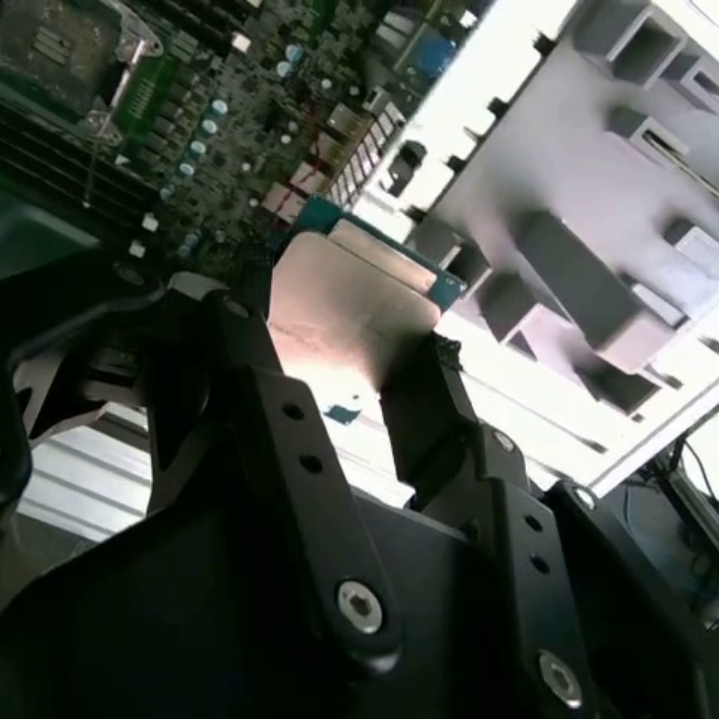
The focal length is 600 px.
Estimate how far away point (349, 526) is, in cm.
7.2
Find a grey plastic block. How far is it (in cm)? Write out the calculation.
Position in the image: (622, 330)
Opposite edges: (566, 314), (609, 270)
Apparent size = √((609 − 566)² + (314 − 270)²) = 62 px
Physical size ≈ 3.0 cm
Depth = focal length × physical size / apparent size = 600 × 3.0 / 62 = 29.0 cm
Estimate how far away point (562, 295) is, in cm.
33.1
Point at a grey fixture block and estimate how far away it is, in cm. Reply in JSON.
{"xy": [689, 75], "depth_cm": 31.9}
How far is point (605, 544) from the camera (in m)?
0.101
